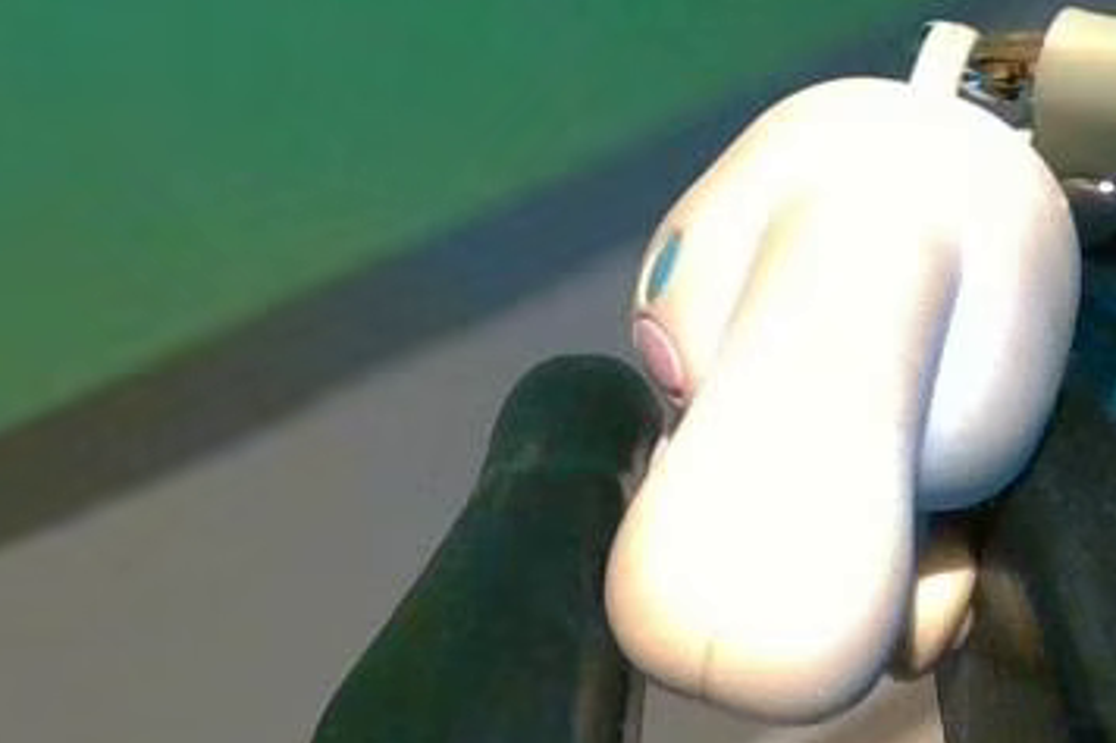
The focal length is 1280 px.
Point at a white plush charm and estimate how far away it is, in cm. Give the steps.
Position in the image: (860, 289)
Edge pixels: (633, 312), (1045, 420)
Size in pixels = sqrt((1045 - 633)^2 + (420 - 312)^2) = 426 px
Physical size ≈ 2.6 cm
Distance from the camera = focal length * physical size / size in pixels = 1280 * 2.6 / 426 = 7.8 cm
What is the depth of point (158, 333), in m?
0.402
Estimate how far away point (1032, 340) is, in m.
0.076
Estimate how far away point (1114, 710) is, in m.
0.066
